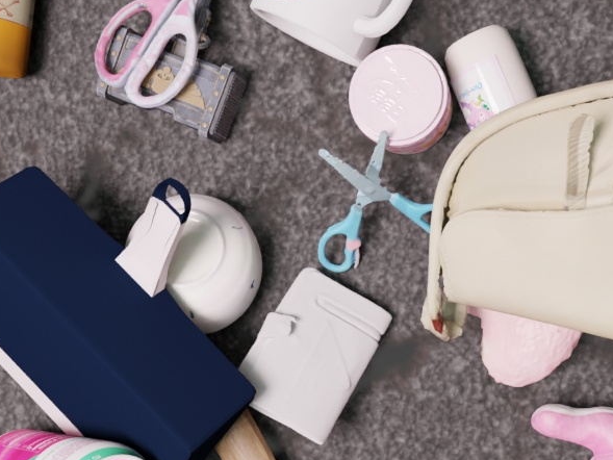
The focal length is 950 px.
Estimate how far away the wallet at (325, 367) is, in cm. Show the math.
Edge pixels: (347, 287), (273, 419)
Physical size ≈ 11.2 cm
Size in the image = √((347 − 273)² + (419 − 287)²) = 151 px
Distance from the camera = focal length × physical size / size in the image = 950 × 11.2 / 151 = 70.5 cm
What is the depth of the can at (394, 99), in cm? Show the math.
Edge pixels: (401, 44), (401, 154)
Physical size ≈ 7.7 cm
Size in the image = 154 − 44 = 110 px
Distance from the camera = focal length × physical size / size in the image = 950 × 7.7 / 110 = 66.5 cm
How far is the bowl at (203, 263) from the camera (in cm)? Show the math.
Edge pixels: (148, 200), (243, 313)
Physical size ≈ 11.0 cm
Size in the image = √((243 − 148)² + (313 − 200)²) = 148 px
Distance from the camera = focal length × physical size / size in the image = 950 × 11.0 / 148 = 70.6 cm
